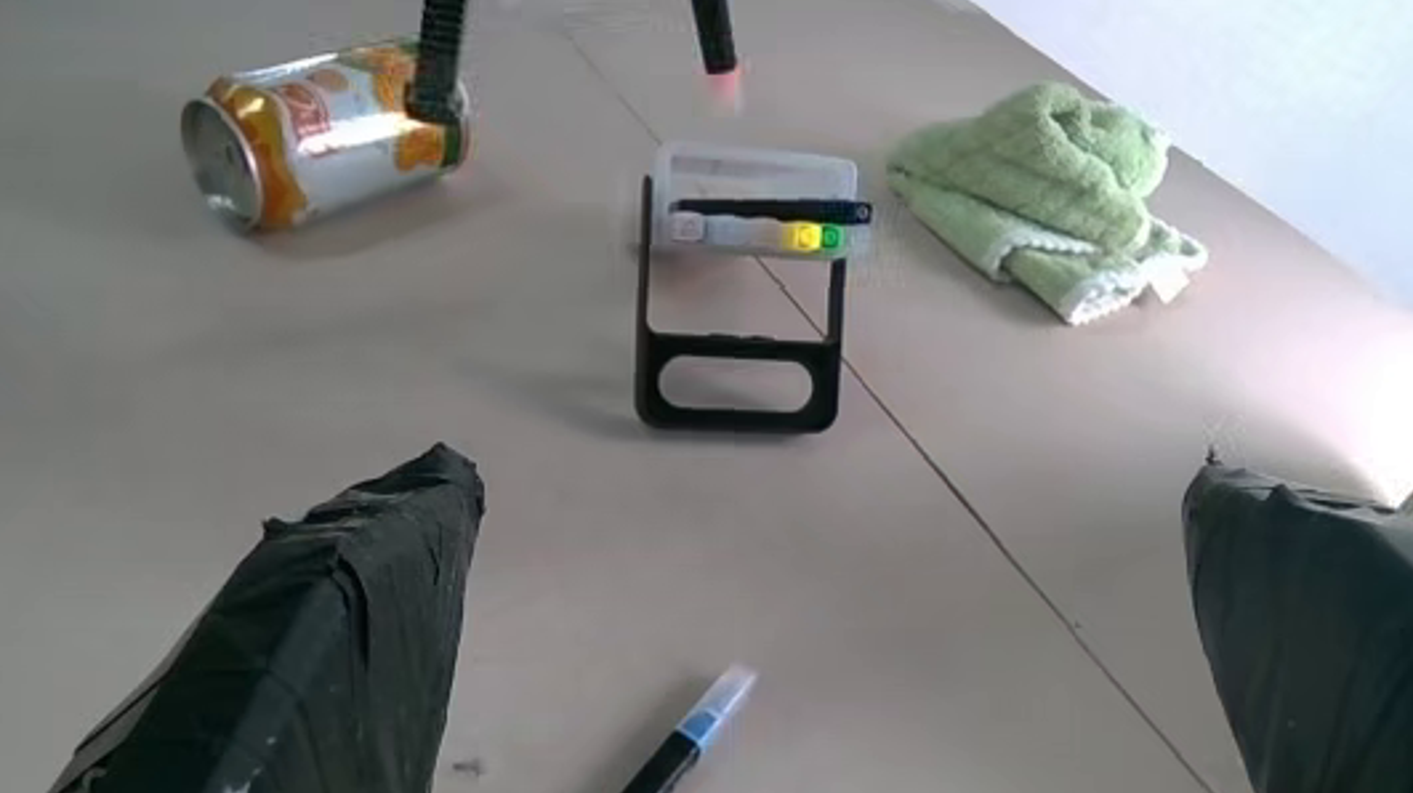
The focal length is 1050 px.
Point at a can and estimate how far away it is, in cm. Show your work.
Location: (294, 142)
Opposite edges: (311, 60), (344, 208)
Apparent span = √((344 - 311)² + (208 - 60)²) = 152 px
Physical span ≈ 6.0 cm
Depth = focal length · physical span / apparent span = 1050 · 6.0 / 152 = 41.4 cm
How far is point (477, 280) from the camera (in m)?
0.43
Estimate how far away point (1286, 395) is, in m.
0.49
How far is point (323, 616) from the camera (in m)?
0.07
